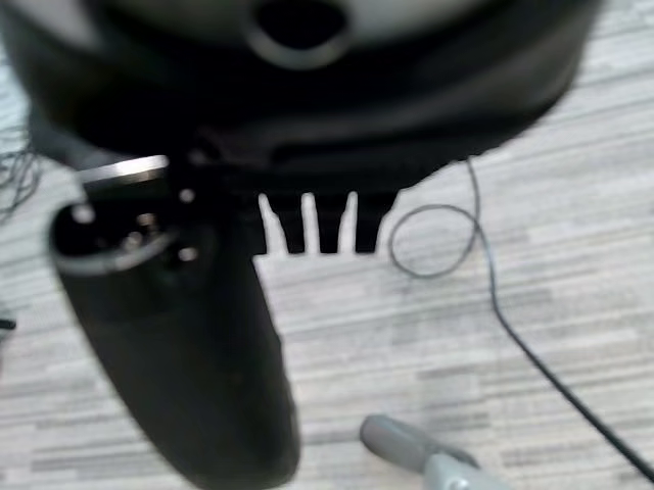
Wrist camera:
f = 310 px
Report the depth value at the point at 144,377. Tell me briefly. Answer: Somewhere near 2.4 in.
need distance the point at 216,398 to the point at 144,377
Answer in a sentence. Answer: It's about 0.6 in.
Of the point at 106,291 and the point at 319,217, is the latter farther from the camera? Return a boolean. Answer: True
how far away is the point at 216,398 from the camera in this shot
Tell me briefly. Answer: Around 2.6 in.
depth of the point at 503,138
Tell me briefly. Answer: Close to 2.3 in.
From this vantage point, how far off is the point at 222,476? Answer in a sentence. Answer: It's roughly 3.0 in from the lens.
